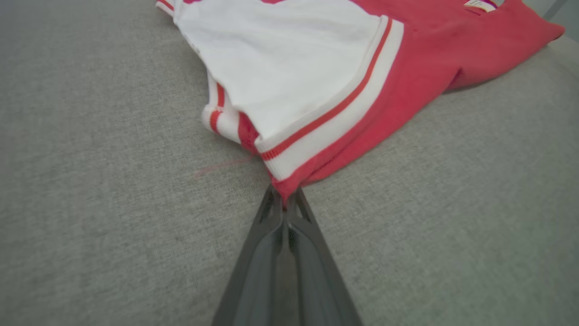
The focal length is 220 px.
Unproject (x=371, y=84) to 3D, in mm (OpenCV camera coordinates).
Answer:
(45, -48, 122)

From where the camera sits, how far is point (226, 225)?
8.8 cm

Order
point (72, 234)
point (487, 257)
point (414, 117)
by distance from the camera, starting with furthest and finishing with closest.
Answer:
point (414, 117), point (487, 257), point (72, 234)

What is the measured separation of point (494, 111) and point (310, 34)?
0.143 meters

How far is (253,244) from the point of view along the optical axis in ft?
0.223

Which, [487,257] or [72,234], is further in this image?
[487,257]

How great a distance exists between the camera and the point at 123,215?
0.084 m

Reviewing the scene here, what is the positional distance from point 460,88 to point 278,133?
0.527 ft

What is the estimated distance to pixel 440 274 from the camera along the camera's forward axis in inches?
3.66

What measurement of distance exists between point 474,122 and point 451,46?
0.242ft

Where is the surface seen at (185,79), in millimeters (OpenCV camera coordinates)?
(-61, -54, 128)

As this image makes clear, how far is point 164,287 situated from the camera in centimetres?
7.4

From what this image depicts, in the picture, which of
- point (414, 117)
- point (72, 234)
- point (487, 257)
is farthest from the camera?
point (414, 117)

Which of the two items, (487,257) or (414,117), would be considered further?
(414,117)

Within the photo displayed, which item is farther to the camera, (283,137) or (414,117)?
(414,117)

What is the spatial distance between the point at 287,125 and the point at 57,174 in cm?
9.9

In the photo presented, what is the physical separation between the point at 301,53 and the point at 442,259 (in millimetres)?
126

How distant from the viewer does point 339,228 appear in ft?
0.309

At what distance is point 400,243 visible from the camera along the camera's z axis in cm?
9.6

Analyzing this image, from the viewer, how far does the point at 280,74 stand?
11.4 cm

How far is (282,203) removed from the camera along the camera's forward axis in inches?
3.45

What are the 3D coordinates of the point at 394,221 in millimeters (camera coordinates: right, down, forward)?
(48, 22, 100)

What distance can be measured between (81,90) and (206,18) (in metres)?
0.083
